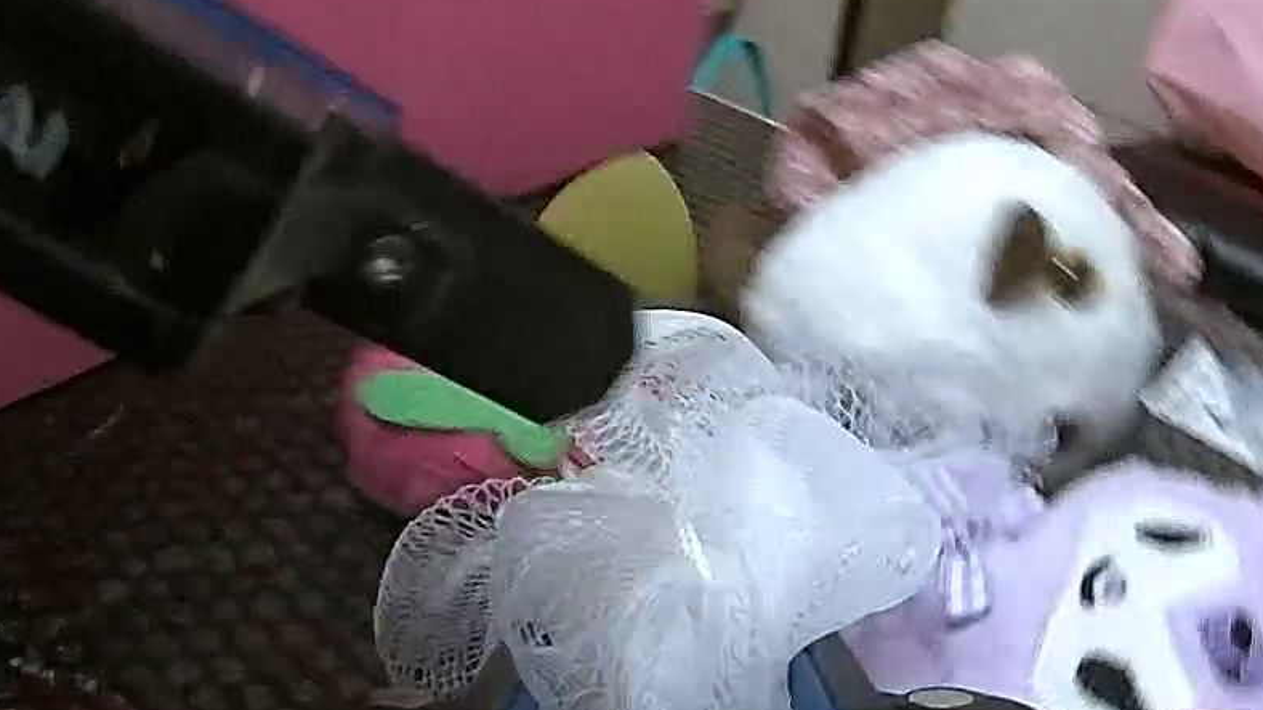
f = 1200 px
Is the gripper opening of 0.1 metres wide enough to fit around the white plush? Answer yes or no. yes
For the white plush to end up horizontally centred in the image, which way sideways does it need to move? left
